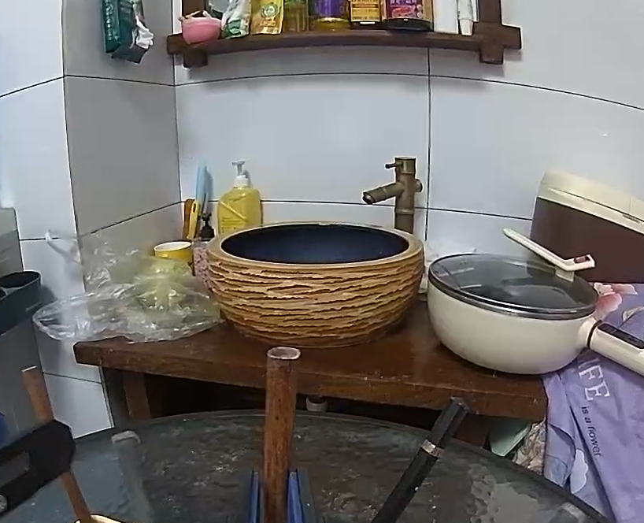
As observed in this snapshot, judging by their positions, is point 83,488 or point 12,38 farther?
point 12,38

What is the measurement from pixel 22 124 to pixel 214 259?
1.525ft

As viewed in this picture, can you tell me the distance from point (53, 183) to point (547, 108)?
1.01m

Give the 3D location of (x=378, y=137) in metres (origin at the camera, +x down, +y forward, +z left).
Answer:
(-0.278, 1.053, -0.127)

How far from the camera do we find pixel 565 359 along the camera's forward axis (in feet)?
2.13

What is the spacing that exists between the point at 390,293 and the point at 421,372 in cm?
13.2

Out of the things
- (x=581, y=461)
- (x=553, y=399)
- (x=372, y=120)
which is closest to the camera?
(x=581, y=461)

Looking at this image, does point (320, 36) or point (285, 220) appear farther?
point (285, 220)

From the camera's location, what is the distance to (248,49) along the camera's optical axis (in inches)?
40.45

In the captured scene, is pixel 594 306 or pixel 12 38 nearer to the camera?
pixel 594 306

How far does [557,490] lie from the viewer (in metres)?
0.44

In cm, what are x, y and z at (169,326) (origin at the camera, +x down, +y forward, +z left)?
(10.9, 81.1, 26.5)

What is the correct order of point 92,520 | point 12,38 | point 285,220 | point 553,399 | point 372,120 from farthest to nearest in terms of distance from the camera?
point 285,220
point 372,120
point 12,38
point 553,399
point 92,520

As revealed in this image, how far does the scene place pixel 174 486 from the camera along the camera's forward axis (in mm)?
442

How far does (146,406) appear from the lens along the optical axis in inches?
31.86

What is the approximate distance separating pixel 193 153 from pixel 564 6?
949 millimetres

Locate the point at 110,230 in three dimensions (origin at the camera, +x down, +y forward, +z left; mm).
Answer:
(-74, 903, 415)

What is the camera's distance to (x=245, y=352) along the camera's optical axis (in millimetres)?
754

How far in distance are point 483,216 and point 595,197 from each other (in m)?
0.30

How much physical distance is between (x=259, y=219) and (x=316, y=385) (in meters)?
0.53

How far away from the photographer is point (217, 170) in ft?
3.75

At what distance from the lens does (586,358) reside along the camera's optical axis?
65.0cm

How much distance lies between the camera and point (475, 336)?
669 millimetres
